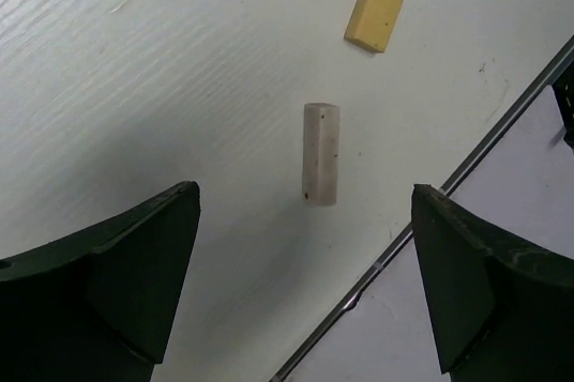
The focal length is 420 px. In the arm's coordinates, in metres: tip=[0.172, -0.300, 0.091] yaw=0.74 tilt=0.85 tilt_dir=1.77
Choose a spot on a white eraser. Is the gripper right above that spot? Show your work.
White eraser: at (320, 122)
Where the gripper would land: (233, 153)
Gap right in the picture ≈ 0.040 m
Gap up in the picture ≈ 0.016 m
Picture right, in the arm's axes = (cos(yaw), sin(yaw)) = (cos(0.74), sin(0.74)) = (0.738, 0.674)
Picture up, in the arm's axes = (-sin(yaw), cos(yaw)) = (-0.674, 0.738)
Move = gap right × picture right + gap up × picture up = 0.040 × (0.738, 0.674) + 0.016 × (-0.674, 0.738) = (0.019, 0.039) m
Target = tip + move = (0.172, -0.300) + (0.019, 0.039) = (0.191, -0.261) m
Length of the move = √(0.019² + 0.039²) = 0.043 m
Lined up (within 0.02 m)? 0.043 ≥ 0.02, so no
